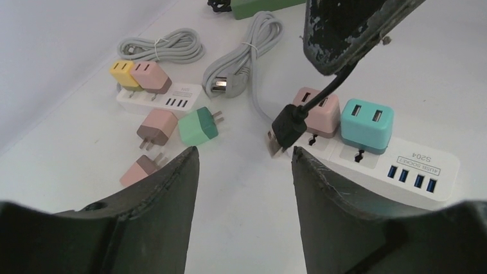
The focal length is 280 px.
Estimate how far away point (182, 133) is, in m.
0.37
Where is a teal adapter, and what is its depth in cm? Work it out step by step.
Pixel: (366, 116)
Endpoints: (341, 119), (391, 132)
Span in the image = √((391 - 341)² + (132 - 119)²) = 52 px
Actual span ≈ 4.3 cm
Distance = focal length × actual span / span in the image = 280 × 4.3 / 52 = 23.2 cm
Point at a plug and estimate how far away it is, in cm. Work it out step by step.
Pixel: (198, 130)
Endpoints: (194, 111), (208, 140)
Span in the image = √((208 - 194)² + (140 - 111)²) = 32 px
Actual span ≈ 4.4 cm
Distance = focal length × actual span / span in the image = 280 × 4.4 / 32 = 38.5 cm
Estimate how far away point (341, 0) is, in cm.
8.0
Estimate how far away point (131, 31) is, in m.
0.61
